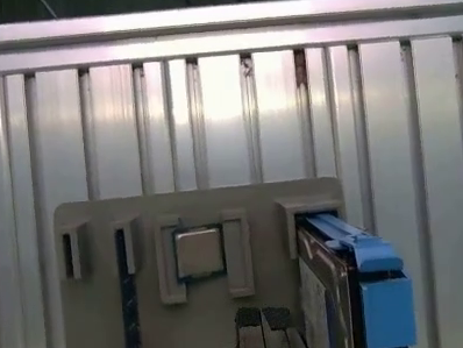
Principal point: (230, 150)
> From the gripper camera's point of view, where exactly is the disk? Please answer with x, y, z in metres using the axes x right, y down, z forward.
0.050, 0.050, 0.183
> Give the processor chip's coordinates in the camera frame, in metres, with axes x right, y down, z forward.
-0.021, 0.069, 0.320
